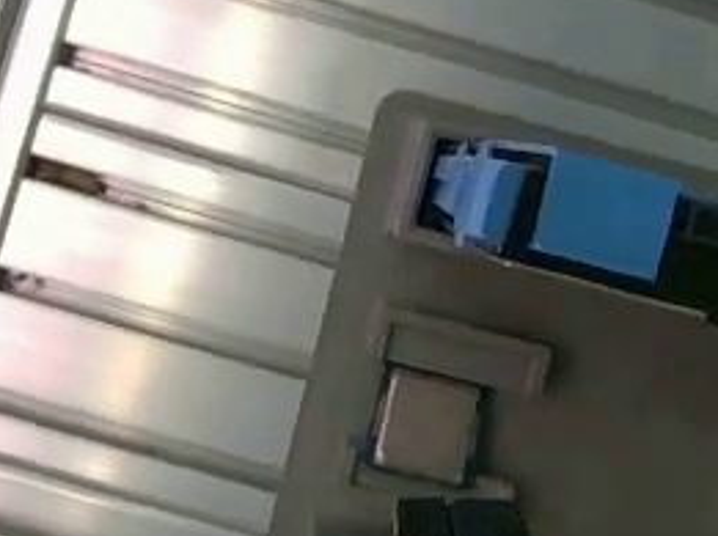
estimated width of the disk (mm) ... 26
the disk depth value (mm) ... 219
